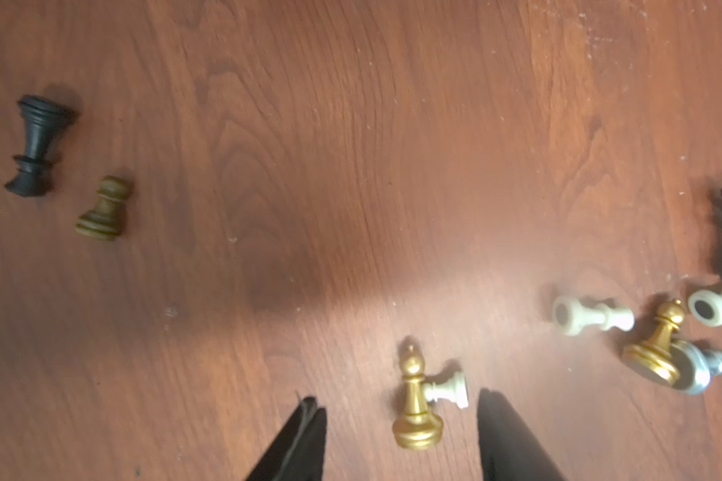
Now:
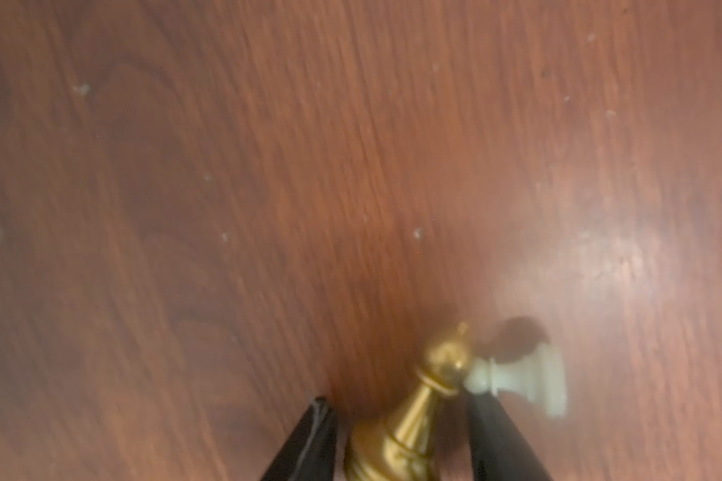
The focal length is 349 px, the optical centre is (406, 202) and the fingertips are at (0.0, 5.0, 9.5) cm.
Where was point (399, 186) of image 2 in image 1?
[385, 281]
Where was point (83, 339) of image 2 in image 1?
[213, 370]
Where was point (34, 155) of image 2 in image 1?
[202, 272]
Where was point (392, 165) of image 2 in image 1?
[382, 271]
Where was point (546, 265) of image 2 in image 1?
[455, 317]
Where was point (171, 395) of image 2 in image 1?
[260, 401]
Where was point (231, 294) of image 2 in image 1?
[299, 340]
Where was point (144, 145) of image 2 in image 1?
[261, 265]
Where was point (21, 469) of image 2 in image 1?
[158, 459]
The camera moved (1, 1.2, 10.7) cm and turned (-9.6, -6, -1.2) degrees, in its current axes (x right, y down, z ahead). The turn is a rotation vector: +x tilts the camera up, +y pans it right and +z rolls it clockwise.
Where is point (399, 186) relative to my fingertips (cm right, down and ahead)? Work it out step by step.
Same point in image 1: (385, 281)
Lens distortion: small, but non-square pixels can throw off triangulation
Depth by eye: about 9.3 cm
Right of the camera = (x - centre x) * depth / focal length = (399 - 406) * 9.3 / 349 = -0.2 cm
Down from the camera = (y - centre y) * depth / focal length = (186 - 202) * 9.3 / 349 = -0.4 cm
Offset = (right, down, depth) - fingertips = (-0.2, -0.4, 9.3) - (0.0, 5.0, 9.5) = (-0.2, -5.4, -0.2) cm
Between the fingers? no
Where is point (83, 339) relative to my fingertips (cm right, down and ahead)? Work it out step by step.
Same point in image 1: (213, 370)
Lens distortion: small
With the camera's turn undone = (213, 370) rotated by (9.6, 6, 1.2) degrees = (266, 293)
Disparity in x = 266 - 83 = 183 px
Pixels from centre = 266 - 406 = -140 px
Depth = (focal length * move right - pixels from centre * move ahead) / disparity = (349 * 1 - (-140) * 10.7) / 183 = (349 - (-1498)) / 183 = 1847 / 183 = 10.1 cm
Right of the camera: about -9.4 cm
Down from the camera: about 3.7 cm
Offset = (right, down, depth) - fingertips = (-9.4, 3.7, 10.1) - (0.0, 5.0, 9.5) = (-9.4, -1.3, 0.6) cm
Between the fingers? no
